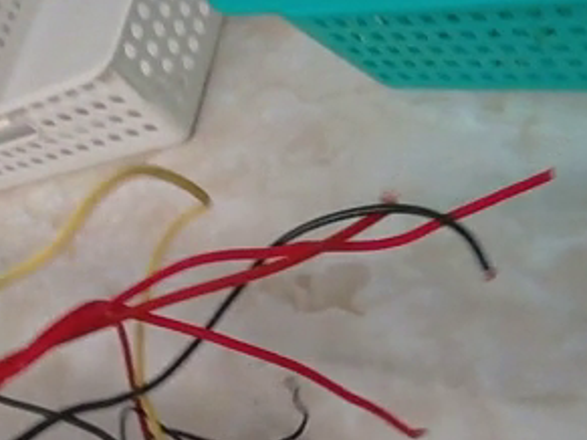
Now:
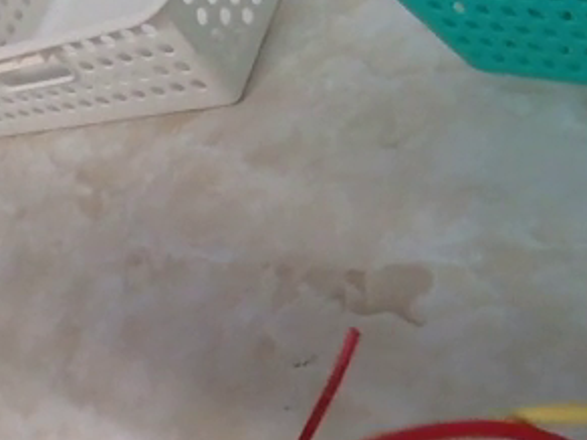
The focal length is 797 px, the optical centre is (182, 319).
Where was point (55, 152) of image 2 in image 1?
[29, 204]
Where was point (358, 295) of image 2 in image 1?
[307, 296]
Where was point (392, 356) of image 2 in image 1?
[341, 345]
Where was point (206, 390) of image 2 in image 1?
[184, 398]
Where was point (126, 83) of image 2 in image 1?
[86, 135]
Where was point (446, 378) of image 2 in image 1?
[388, 357]
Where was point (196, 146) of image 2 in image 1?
[155, 183]
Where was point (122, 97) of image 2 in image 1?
[83, 148]
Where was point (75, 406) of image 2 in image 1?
[70, 429]
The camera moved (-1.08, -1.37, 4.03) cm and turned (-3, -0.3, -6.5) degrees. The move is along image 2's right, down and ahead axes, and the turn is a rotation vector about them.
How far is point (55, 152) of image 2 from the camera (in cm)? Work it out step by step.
Match in image 1: (29, 204)
Lens distortion: small
Without the rotation = (29, 204) rotated by (3, 0.3, 6.5) degrees = (48, 145)
Disparity in x = 48 − 55 = -7 px, too small to triangulate
Depth by eye ≈ 52.3 cm
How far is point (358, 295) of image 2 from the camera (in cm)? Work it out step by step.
Match in image 1: (307, 296)
Lens distortion: small
Without the rotation = (307, 296) rotated by (3, 0.3, 6.5) degrees = (316, 269)
Disparity in x = 316 − 358 = -42 px
Pixels from centre = 316 − 182 = 134 px
Depth = (focal length × move right − pixels from centre × move ahead) ÷ disparity = (797 × (-1.08) − 134 × 4.03) ÷ (-42) = (-860.76 − 540.02) ÷ (-42) = -1400.78 ÷ (-42) = 33.4 cm
